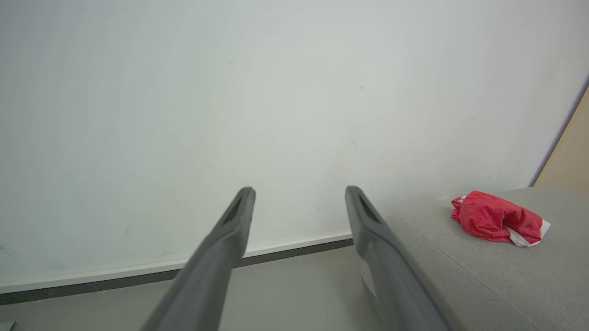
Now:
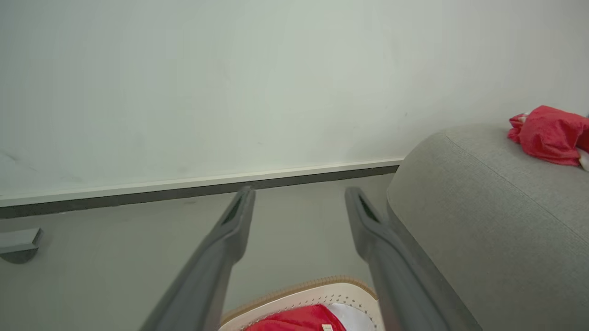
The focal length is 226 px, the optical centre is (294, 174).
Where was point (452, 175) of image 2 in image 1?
[410, 254]
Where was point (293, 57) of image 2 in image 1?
[270, 154]
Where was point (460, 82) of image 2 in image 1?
[413, 162]
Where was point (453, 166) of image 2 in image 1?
[409, 245]
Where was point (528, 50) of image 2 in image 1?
[465, 134]
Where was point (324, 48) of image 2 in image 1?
[295, 146]
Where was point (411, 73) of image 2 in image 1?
[370, 159]
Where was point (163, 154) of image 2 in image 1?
[148, 239]
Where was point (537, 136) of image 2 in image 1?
[471, 219]
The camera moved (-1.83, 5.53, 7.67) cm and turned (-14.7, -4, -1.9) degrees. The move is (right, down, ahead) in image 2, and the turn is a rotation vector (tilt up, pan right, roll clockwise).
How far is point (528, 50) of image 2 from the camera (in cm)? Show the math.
Match in image 1: (465, 134)
Lens distortion: too large to triangulate
Depth by eye: about 68.0 cm
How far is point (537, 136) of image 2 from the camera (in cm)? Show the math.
Match in image 1: (471, 219)
Lens distortion: too large to triangulate
Depth by eye: about 35.8 cm
